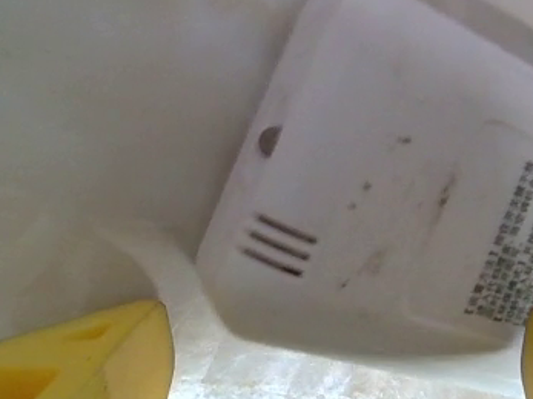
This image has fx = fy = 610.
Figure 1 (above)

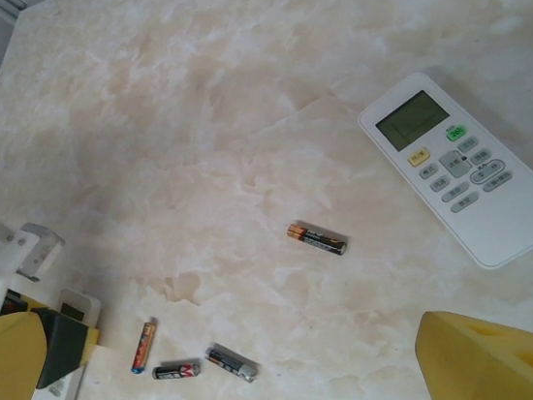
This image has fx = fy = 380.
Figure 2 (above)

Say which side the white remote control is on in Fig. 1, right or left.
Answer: right
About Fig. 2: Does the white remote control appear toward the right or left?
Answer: right
